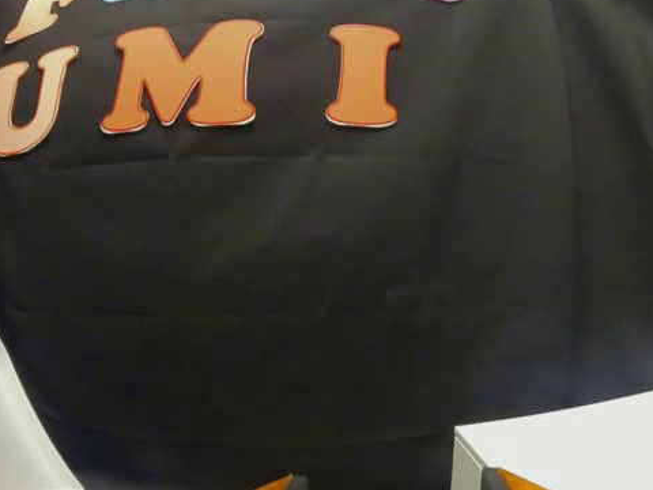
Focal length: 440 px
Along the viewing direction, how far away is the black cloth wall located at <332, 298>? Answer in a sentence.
In camera coordinates, the black cloth wall located at <332, 298> has a depth of 1164 millimeters.
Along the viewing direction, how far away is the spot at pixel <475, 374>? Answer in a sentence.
From where the picture was taken, the spot at pixel <475, 374> is about 1186 millimeters away.
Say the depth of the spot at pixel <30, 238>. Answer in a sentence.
The spot at pixel <30, 238> has a depth from the camera of 1111 millimeters.
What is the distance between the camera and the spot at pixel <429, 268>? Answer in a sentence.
The distance from the camera to the spot at pixel <429, 268> is 1162 millimeters.
